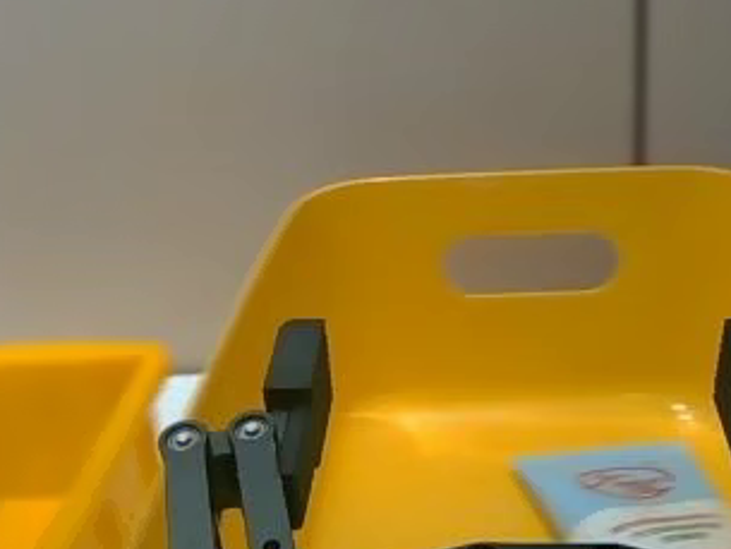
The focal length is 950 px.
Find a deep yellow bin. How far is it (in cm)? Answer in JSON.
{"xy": [456, 384], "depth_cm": 44.3}
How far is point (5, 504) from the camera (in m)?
0.39
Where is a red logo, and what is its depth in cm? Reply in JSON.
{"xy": [643, 485], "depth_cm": 36.5}
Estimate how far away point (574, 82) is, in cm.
44.2
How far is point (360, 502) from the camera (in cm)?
39.3
